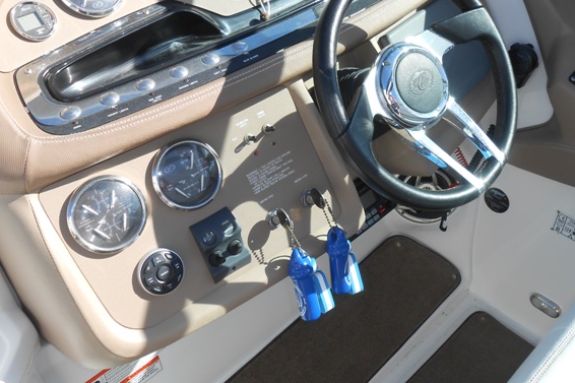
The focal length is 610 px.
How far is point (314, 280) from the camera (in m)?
0.907
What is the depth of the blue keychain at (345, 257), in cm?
96.5
